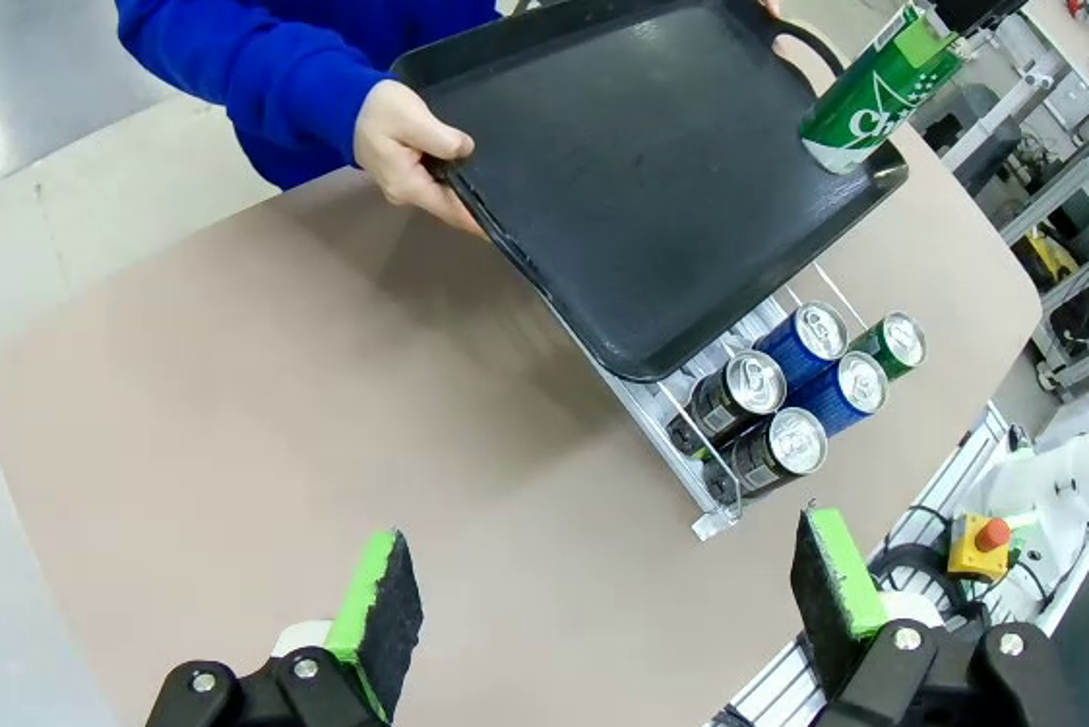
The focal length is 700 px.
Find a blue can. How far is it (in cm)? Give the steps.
Position in the image: (808, 342)
Endpoints: (785, 318), (826, 367)
Size in the image = sqrt((826 - 785)^2 + (367 - 318)^2) = 64 px
Physical size ≈ 5.1 cm
Depth = focal length * physical size / size in the image = 700 * 5.1 / 64 = 55.8 cm
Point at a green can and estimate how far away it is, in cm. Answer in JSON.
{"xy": [915, 53], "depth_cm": 34.9}
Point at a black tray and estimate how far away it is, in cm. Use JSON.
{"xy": [640, 173], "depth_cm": 50.8}
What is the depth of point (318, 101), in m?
0.428
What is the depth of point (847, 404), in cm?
51.0
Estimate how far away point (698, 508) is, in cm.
59.5
